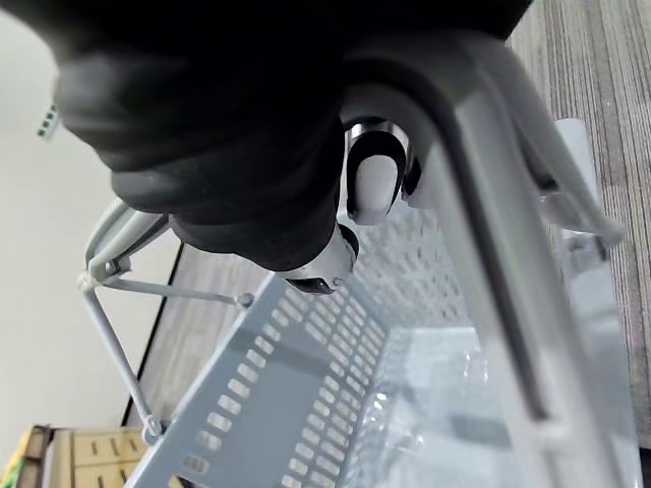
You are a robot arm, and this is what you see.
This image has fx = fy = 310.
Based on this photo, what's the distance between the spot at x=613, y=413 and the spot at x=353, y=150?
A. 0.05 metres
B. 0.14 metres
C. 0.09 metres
B
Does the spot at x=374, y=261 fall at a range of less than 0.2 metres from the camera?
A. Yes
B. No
B
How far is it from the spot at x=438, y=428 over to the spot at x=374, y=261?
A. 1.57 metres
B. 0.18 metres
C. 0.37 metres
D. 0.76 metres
B
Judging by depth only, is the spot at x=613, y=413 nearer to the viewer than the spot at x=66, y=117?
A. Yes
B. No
B
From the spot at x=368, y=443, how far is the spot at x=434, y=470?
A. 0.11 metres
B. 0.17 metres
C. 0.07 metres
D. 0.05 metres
C
